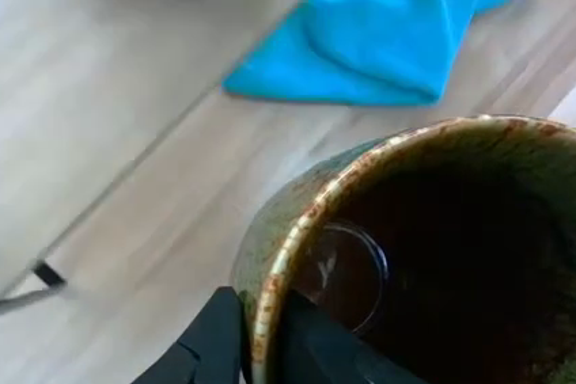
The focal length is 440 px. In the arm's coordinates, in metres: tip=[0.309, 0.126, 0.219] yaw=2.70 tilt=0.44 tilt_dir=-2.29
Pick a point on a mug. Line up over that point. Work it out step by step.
Mug: at (466, 285)
Spot straight below the gripper: (200, 282)
Gap right in the image ≈ 0.081 m
Gap up in the image ≈ 0.005 m
Image right, in the arm's axes = (cos(yaw), sin(yaw)) = (cos(2.70), sin(2.70)) = (-0.904, 0.427)
Image up, in the arm's axes = (-sin(yaw), cos(yaw)) = (-0.427, -0.904)
Move = gap right × image right + gap up × image up = 0.081 × (-0.904, 0.427) + 0.005 × (-0.427, -0.904) = (-0.075, 0.030) m
New position = tip + move = (0.309, 0.126) + (-0.075, 0.030) = (0.234, 0.156) m
Length of the move = √((-0.075)² + 0.030²) = 0.081 m
Lined up before the move (within 0.02 m)? 0.081 ≥ 0.02, so no
